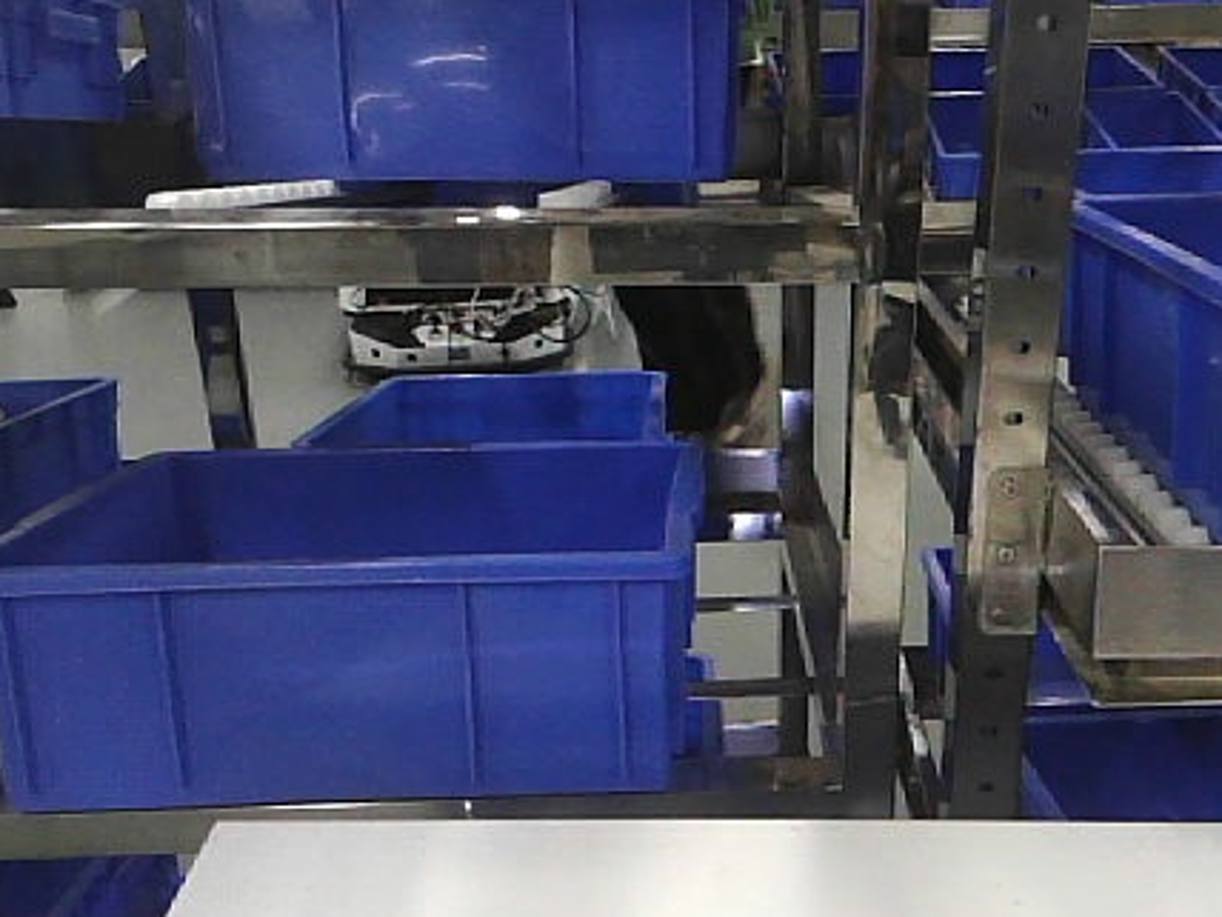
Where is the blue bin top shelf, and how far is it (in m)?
(295, 72), 1.188 m
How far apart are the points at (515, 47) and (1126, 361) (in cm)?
56.9
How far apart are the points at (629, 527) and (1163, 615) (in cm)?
55.2
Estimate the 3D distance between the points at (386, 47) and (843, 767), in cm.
70.4
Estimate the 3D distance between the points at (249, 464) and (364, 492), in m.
0.101
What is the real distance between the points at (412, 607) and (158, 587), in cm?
16.2
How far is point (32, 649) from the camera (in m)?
0.920
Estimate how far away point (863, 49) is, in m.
0.784
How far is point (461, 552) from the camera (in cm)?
122.1
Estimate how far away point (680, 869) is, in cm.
82.3
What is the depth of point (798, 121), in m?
1.507
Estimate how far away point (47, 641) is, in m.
0.922
